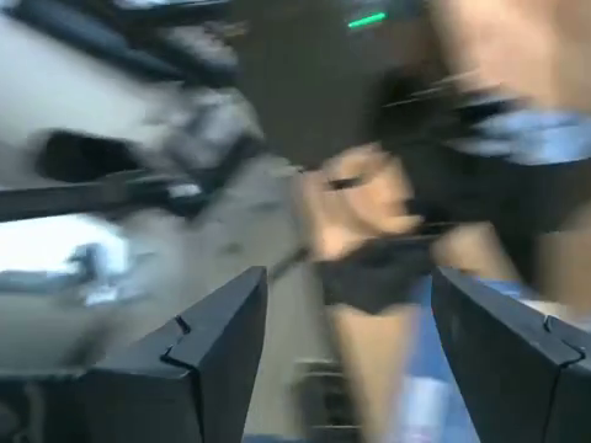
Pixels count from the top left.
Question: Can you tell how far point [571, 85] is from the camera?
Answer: Its depth is about 0.286 metres.

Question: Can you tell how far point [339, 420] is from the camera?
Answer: Its depth is about 0.310 metres.

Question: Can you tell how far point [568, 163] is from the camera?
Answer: Its depth is about 0.151 metres.

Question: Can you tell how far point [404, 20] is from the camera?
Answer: Its depth is about 0.144 metres.

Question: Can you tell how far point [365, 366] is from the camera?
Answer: Its depth is about 0.347 metres.

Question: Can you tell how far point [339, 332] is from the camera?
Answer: Its depth is about 0.387 metres.

